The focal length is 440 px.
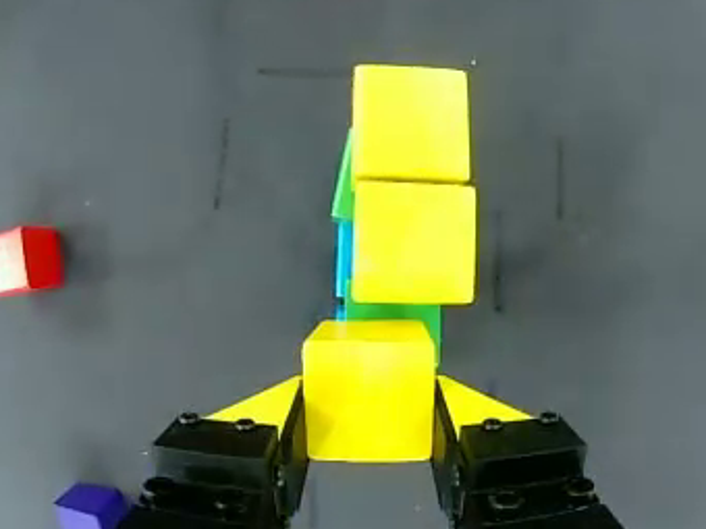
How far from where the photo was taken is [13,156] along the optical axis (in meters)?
0.192

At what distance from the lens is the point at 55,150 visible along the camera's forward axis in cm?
19.3

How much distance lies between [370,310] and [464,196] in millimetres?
44

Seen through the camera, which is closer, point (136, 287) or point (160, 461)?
point (160, 461)

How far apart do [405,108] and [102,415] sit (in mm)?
209

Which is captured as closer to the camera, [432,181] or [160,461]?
[160,461]

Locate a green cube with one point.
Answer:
(418, 320)

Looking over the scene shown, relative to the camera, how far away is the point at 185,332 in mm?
195

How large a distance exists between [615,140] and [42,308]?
320 millimetres

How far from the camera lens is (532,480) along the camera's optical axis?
0.071 m

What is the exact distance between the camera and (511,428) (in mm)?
81

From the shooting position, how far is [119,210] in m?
0.194

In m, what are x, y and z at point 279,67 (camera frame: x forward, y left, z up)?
(0.194, 0.037, 0.094)

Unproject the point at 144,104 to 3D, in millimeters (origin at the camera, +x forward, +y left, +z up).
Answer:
(193, 107, 78)

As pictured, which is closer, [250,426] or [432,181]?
[250,426]

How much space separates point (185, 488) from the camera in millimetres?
71

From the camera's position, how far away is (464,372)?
0.646 feet

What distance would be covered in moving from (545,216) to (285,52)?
0.490 ft
